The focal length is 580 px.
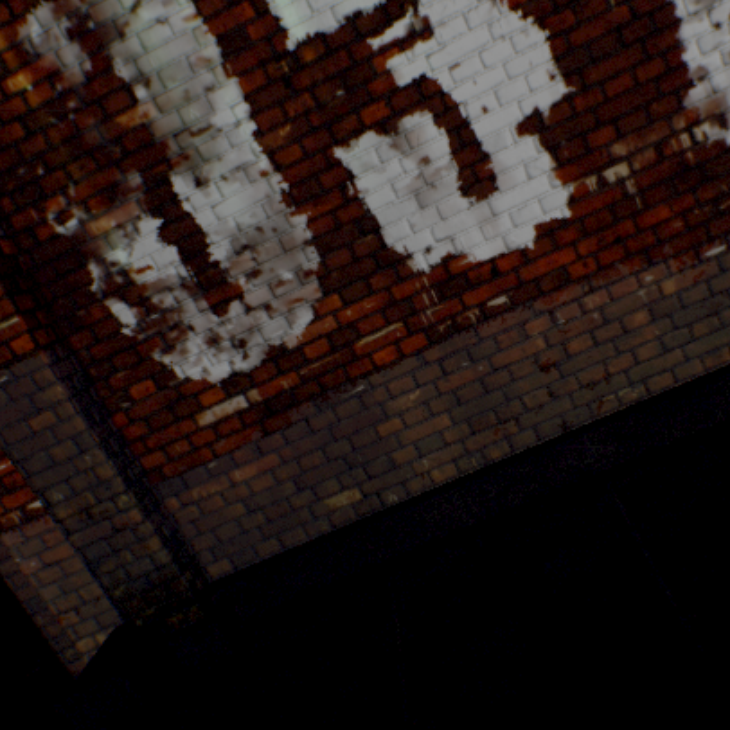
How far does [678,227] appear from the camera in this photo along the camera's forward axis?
8.78ft

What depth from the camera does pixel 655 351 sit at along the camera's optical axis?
2.85 metres

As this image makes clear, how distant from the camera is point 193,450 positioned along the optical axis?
130 inches

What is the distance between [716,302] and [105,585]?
3.57 meters

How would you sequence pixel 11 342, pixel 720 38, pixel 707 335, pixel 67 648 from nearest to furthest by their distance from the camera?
pixel 720 38, pixel 707 335, pixel 11 342, pixel 67 648

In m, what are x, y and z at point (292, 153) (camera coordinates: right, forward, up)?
(-0.34, 2.81, 1.03)

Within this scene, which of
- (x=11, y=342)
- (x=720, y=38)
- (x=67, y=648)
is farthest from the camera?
(x=67, y=648)

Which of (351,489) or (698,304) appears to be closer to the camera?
(698,304)

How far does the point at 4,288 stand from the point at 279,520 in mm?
1789

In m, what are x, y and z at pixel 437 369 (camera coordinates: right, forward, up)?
(0.40, 3.02, -0.02)

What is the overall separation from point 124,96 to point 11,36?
557 millimetres

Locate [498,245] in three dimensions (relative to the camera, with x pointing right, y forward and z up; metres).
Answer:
(0.68, 2.81, 0.60)

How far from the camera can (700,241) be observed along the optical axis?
2.68 m

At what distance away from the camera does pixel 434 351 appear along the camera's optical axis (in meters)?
2.99

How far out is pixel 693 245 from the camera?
8.83 ft

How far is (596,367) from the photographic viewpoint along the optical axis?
291cm

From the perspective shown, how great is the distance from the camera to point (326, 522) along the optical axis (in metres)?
3.33

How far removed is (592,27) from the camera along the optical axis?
2491mm

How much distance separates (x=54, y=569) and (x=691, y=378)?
362 centimetres

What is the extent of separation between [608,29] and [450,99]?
31.3 inches

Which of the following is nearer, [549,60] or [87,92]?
[549,60]

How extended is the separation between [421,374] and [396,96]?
1.38 meters
